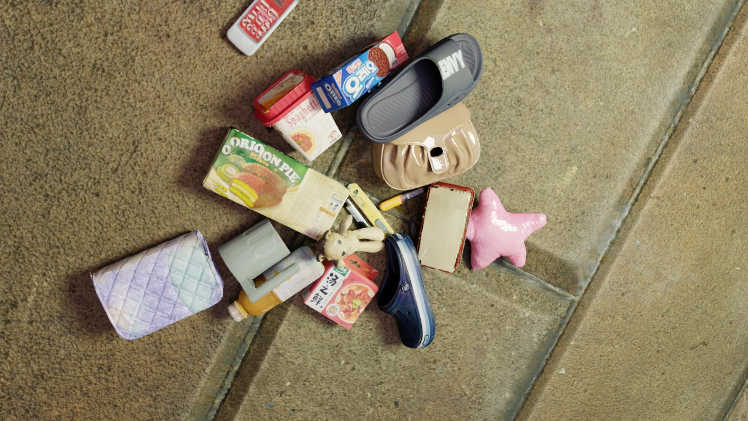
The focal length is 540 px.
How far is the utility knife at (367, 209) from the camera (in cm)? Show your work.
Edges: (348, 184), (390, 234)
Real span across the view: about 12.9 cm
Span in pixels = sqrt((390 - 348)^2 + (234 - 184)^2) = 65 px
Distance = focal length * real span / span in pixels = 540 * 12.9 / 65 = 107.2 cm
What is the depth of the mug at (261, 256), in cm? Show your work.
Edges: (240, 233), (276, 287)
Real span across the view: about 11.5 cm
Span in pixels = sqrt((276 - 240)^2 + (287 - 233)^2) = 65 px
Distance = focal length * real span / span in pixels = 540 * 11.5 / 65 = 95.5 cm
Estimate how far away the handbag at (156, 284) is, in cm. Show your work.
Edges: (104, 310), (214, 262)
Real span across the view: about 21.0 cm
Span in pixels = sqrt((214 - 104)^2 + (310 - 262)^2) = 120 px
Distance = focal length * real span / span in pixels = 540 * 21.0 / 120 = 94.5 cm
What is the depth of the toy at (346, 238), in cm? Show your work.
Edges: (318, 259), (382, 230)
Real span across the view: about 13.1 cm
Span in pixels = sqrt((382 - 318)^2 + (259 - 230)^2) = 70 px
Distance = focal length * real span / span in pixels = 540 * 13.1 / 70 = 101.1 cm
